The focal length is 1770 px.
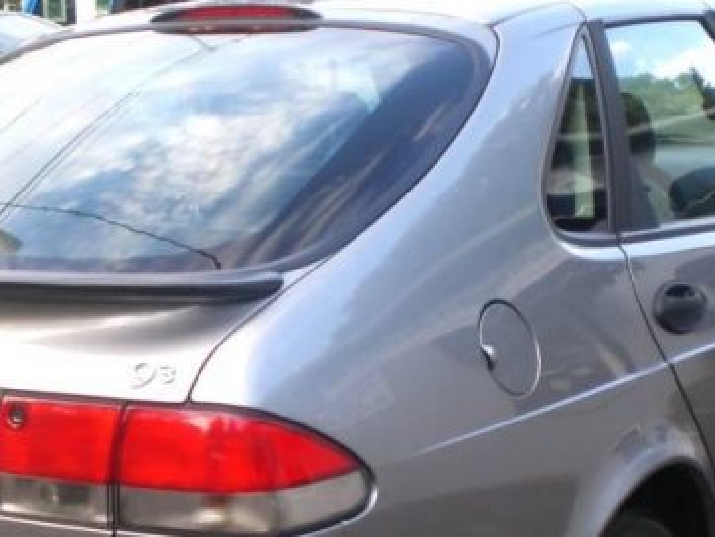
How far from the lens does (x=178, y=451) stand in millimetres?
2545

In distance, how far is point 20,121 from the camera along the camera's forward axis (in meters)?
3.49

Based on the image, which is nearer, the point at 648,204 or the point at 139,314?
the point at 139,314

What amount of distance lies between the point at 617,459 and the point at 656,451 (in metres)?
0.16

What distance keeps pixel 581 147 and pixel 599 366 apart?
49 centimetres

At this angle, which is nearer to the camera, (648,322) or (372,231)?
(372,231)

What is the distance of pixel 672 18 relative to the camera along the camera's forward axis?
13.5ft

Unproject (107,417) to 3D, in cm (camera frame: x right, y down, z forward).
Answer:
(-37, 22, 258)

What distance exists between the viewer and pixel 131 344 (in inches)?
103

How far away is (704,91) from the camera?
4106mm

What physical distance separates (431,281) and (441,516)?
0.38m

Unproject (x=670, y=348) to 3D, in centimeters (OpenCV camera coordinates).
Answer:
(61, 16, 345)

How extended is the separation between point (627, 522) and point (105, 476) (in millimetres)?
1110

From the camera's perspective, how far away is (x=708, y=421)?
3554mm

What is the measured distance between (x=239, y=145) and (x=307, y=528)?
85 centimetres

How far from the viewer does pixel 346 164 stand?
119 inches

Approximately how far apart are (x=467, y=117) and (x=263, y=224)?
0.49 meters

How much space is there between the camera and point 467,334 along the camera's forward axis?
9.46ft

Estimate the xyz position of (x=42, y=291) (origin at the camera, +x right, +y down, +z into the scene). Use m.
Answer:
(-0.48, 0.03, 2.67)

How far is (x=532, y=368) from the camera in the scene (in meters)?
3.01
